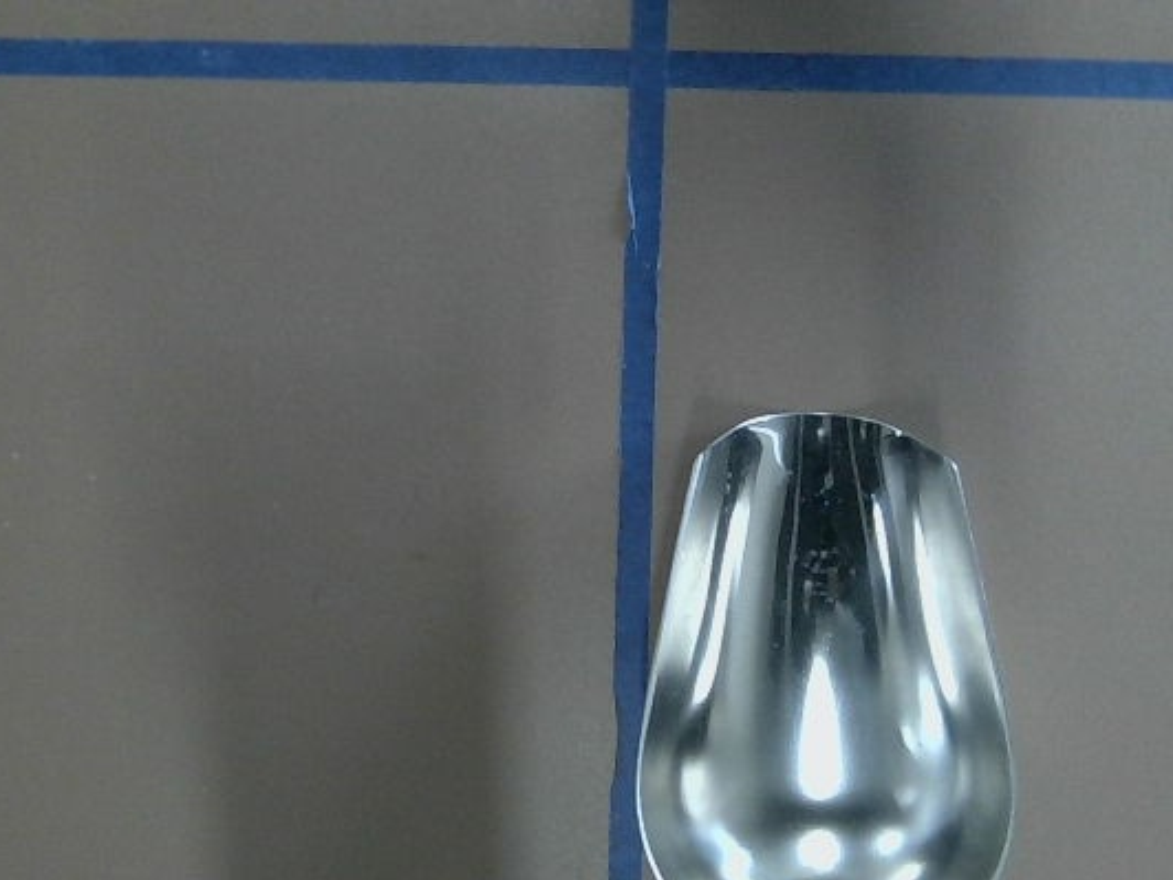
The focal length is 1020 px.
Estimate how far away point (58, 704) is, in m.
0.302
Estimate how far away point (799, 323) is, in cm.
28.9
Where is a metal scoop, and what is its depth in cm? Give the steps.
Location: (827, 759)
Endpoints: (642, 736), (1006, 736)
Span in the image = 1006 - 642 = 364 px
Physical span ~ 9.9 cm
Depth = focal length * physical span / span in the image = 1020 * 9.9 / 364 = 27.7 cm
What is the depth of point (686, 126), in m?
0.283
